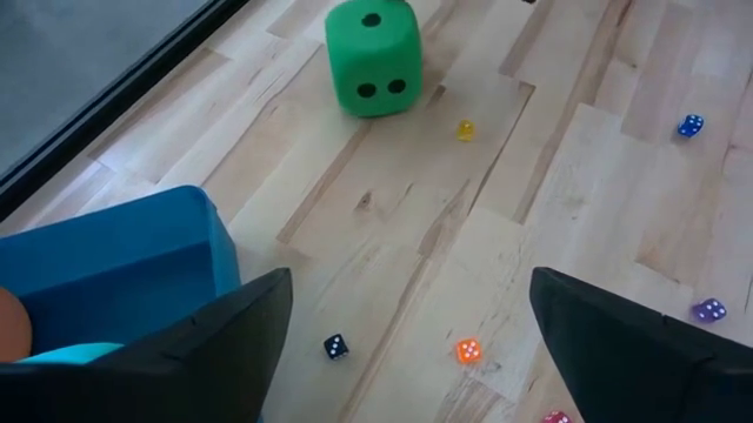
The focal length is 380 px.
> Where does the bright green die at 372,25 sit, left or right, with respect to the gripper?
left
> Where does the orange die at 468,347 sit, left or right, with respect to the gripper?
right
> In this camera frame, is the orange die at 468,347 above or below where the gripper is pointing, i.e. should it move up or down?
down
> How far away along the pointing direction is the orange die at 468,347 from the gripper fingertips? (in mm)
123 millimetres
> Tool frame: the bright green die at 372,25's up/down offset from the tool axis? (in mm)
up 97 millimetres
> How far should I advance the hand so its fingertips are level with the bright green die at 372,25? (in mm)
265 millimetres
